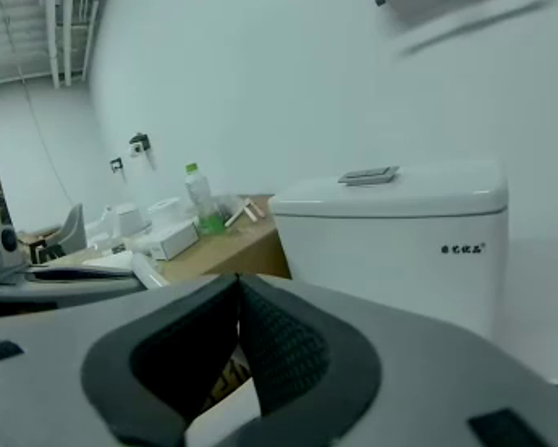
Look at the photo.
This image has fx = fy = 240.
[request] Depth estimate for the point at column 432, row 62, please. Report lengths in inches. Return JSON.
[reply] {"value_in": 14.0}
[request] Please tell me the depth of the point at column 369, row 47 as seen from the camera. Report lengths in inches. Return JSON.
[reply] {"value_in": 16.0}
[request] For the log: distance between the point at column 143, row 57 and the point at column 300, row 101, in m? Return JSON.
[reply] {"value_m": 1.182}
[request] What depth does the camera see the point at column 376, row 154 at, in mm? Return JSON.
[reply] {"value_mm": 521}
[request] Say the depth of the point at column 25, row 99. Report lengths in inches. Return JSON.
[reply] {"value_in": 79.3}
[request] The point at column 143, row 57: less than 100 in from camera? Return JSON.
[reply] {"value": true}
